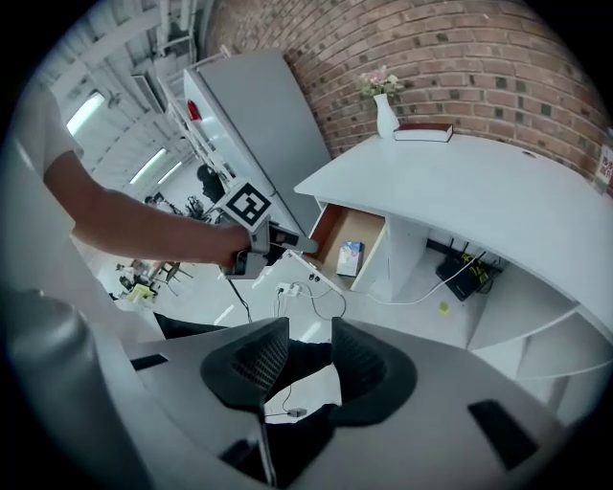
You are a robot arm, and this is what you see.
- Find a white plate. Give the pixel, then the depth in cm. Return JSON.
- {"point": null, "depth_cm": null}
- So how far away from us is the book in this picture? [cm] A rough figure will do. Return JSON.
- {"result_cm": 40}
